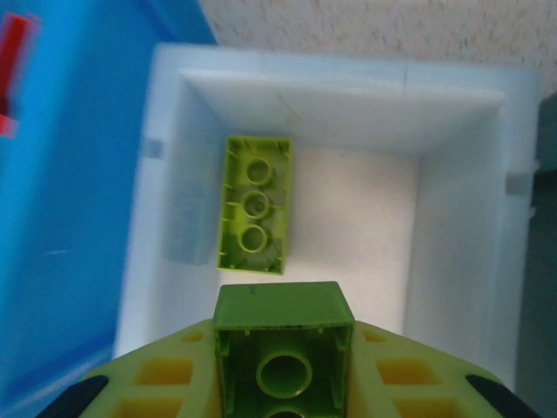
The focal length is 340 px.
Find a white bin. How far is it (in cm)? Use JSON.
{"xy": [414, 152], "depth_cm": 17.1}
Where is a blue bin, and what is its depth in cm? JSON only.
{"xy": [68, 163], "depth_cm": 8.8}
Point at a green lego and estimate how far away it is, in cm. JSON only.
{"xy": [283, 334], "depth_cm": 7.3}
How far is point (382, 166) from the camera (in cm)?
18.0
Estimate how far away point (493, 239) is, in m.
0.10
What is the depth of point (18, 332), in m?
0.09
